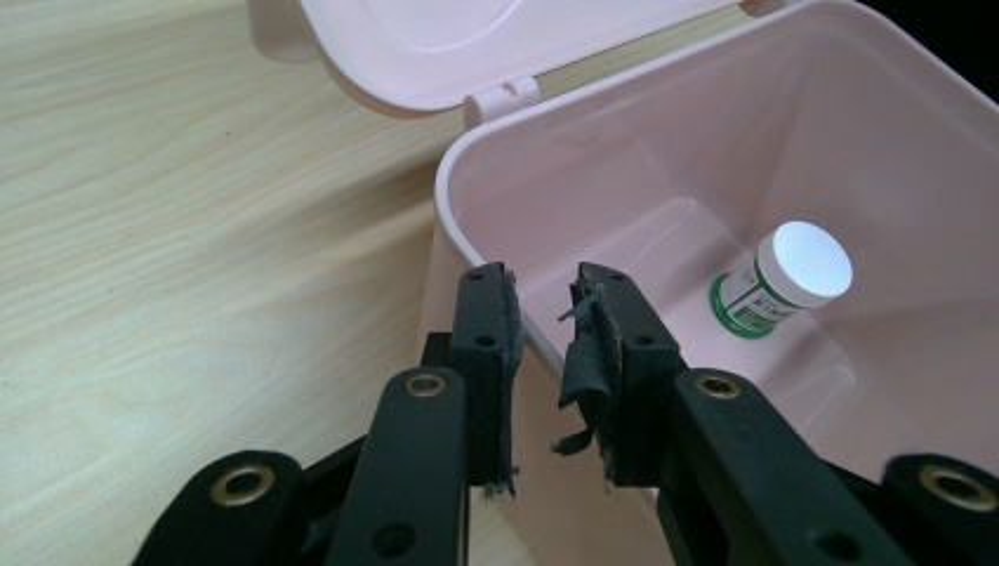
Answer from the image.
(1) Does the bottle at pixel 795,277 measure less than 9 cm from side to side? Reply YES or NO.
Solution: YES
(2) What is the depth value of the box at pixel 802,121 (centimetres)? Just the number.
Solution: 24.5
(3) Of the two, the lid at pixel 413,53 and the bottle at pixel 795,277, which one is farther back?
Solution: bottle
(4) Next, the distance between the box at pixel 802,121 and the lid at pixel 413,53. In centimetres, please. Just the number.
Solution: 18.8
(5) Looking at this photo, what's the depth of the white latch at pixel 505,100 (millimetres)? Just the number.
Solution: 118
